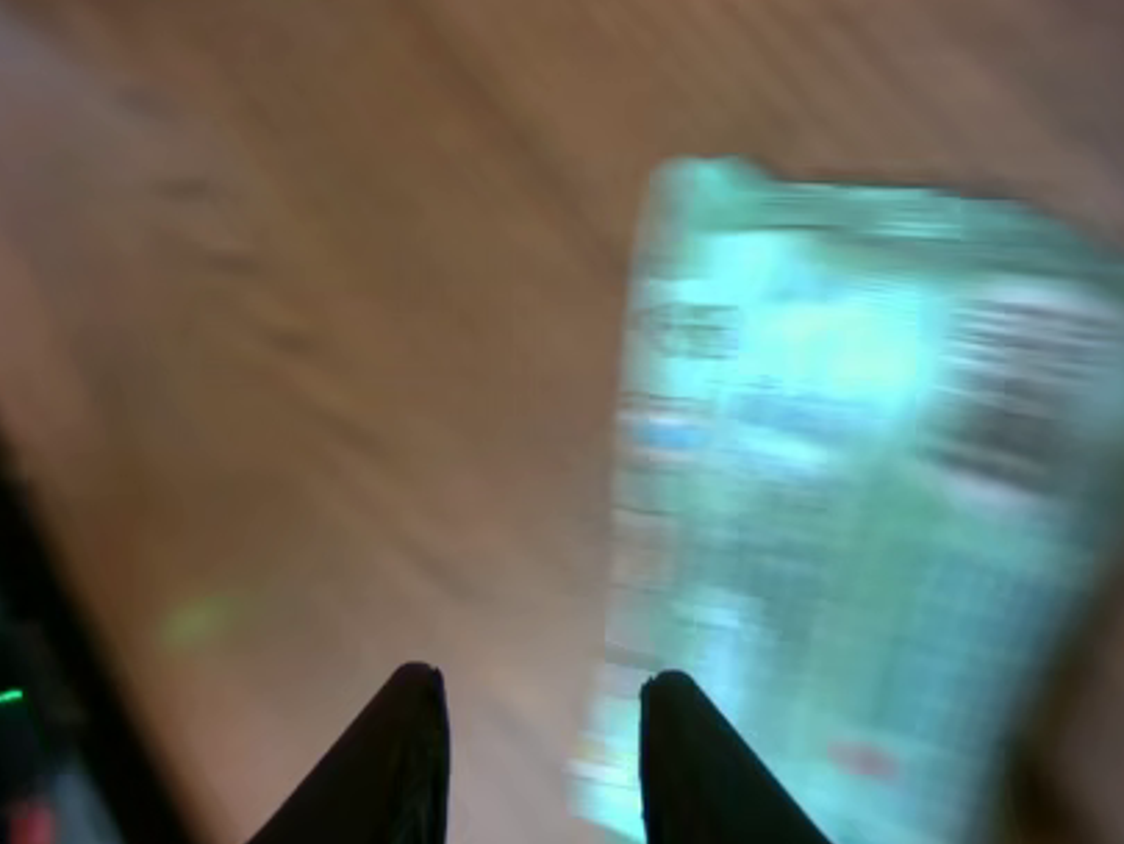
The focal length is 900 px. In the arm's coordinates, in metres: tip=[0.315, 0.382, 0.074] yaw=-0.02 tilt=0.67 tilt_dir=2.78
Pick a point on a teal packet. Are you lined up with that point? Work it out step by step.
Teal packet: at (928, 384)
Where the gripper would land if lowered vertically: (833, 501)
Gap right in the image ~ 0.014 m
Gap up in the image ~ 0.023 m
Image right, in the arm's axes = (cos(yaw), sin(yaw)) = (cos(-0.02), sin(-0.02)) = (1.000, -0.020)
Image up, in the arm's axes = (-sin(yaw), cos(yaw)) = (0.020, 1.000)
Move = gap right * image right + gap up * image up = 0.014 * (1.000, -0.020) + 0.023 * (0.020, 1.000) = (0.014, 0.023) m
New position = tip + move = (0.315, 0.382) + (0.014, 0.023) = (0.329, 0.405) m
Length of the move = sqrt(0.014**2 + 0.023**2) = 0.027 m
Lined up (within 0.02 m)? 0.027 >= 0.02, so no
